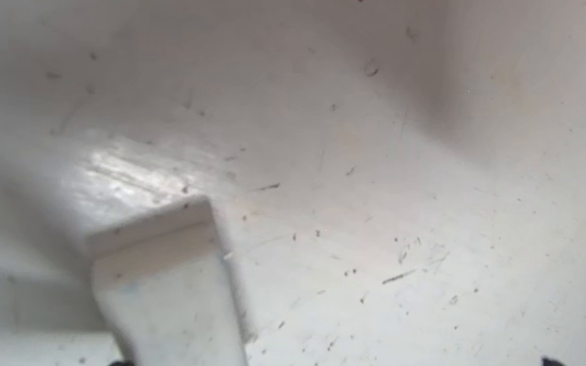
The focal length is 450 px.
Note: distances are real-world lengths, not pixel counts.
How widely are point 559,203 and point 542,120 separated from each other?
0.040 metres

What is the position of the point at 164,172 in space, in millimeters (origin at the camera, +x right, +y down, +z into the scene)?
(-25, -2, 94)

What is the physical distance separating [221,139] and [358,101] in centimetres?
3.1

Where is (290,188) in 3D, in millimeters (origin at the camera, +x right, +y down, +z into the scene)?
(0, 1, 107)

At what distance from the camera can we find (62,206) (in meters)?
0.091

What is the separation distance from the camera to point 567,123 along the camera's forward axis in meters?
0.130

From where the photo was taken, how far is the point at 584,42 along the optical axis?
0.374ft

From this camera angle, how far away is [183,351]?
10.9 centimetres

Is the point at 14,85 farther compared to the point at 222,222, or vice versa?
the point at 222,222

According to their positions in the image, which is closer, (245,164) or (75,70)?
(75,70)

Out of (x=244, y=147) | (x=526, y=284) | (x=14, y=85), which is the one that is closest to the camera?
(x=14, y=85)

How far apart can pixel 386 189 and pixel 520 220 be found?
5.9cm

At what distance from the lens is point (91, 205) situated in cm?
9.3

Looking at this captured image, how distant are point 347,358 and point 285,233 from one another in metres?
0.059

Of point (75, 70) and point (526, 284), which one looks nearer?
point (75, 70)

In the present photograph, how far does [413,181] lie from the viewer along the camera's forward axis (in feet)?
0.394

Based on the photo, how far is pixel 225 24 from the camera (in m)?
0.081

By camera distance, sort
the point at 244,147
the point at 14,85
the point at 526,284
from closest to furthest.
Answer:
the point at 14,85
the point at 244,147
the point at 526,284

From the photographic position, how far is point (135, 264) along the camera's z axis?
96mm

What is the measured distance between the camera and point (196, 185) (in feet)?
0.322

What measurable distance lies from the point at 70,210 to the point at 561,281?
0.582 ft

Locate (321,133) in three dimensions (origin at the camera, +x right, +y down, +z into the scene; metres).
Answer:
(0.006, -0.011, 0.101)

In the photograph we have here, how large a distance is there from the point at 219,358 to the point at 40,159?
59mm
